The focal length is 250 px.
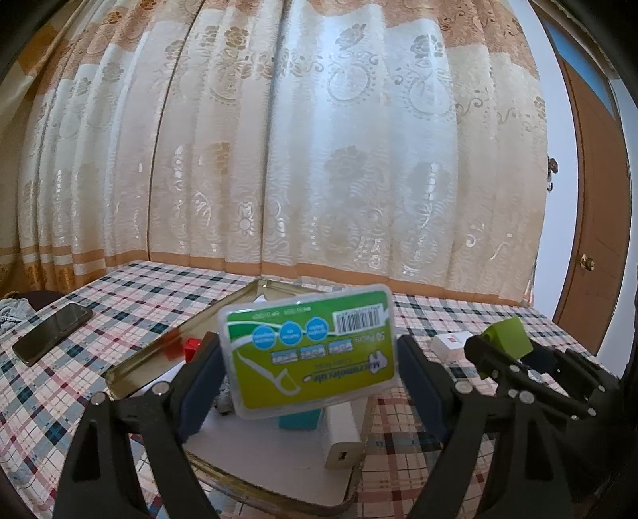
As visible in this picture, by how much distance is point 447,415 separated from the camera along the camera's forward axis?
2.38 inches

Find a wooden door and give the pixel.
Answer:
(594, 240)

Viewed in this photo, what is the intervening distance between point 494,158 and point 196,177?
0.691 metres

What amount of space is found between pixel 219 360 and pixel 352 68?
0.581 metres

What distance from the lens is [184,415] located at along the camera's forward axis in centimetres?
6.1

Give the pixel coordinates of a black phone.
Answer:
(52, 331)

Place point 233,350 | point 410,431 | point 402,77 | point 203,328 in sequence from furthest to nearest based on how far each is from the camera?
point 402,77 → point 203,328 → point 410,431 → point 233,350

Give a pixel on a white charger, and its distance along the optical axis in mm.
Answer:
(343, 435), 134 mm

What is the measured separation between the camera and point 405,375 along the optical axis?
9.5cm

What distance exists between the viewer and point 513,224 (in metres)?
0.441

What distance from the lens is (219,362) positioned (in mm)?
93

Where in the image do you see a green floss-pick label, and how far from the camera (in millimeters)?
(311, 353), 96 millimeters

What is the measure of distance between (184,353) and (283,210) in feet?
1.125

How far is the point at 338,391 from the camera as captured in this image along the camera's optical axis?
9.6 cm

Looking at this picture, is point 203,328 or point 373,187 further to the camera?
point 373,187

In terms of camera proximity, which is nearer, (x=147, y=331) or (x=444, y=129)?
(x=147, y=331)

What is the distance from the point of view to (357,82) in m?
0.393

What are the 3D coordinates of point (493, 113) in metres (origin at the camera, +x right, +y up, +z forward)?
(0.432, 0.378, 0.364)

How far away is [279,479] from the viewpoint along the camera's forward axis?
0.126 meters

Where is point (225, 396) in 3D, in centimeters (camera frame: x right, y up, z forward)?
(-6.9, -9.8, 16.8)

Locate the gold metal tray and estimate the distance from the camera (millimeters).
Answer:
[140, 367], 167 millimeters

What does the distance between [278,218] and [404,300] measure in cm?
31.9
